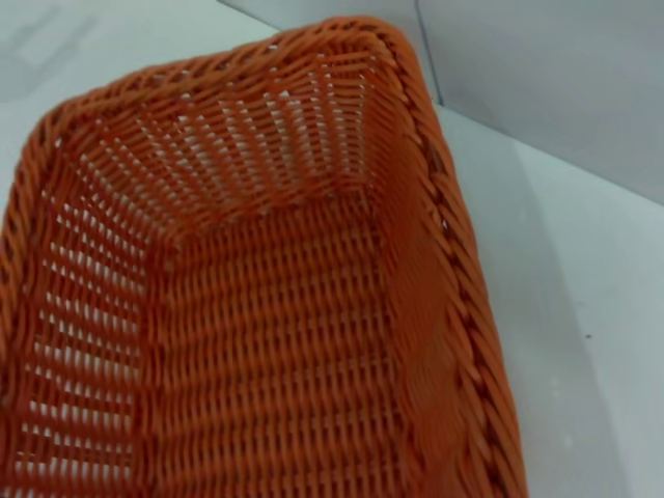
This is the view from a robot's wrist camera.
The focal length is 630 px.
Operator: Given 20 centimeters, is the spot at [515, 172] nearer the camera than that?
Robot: no
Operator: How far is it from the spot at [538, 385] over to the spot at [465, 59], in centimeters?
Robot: approximately 16.2 centimeters
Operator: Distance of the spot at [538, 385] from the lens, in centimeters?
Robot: approximately 28.2 centimeters
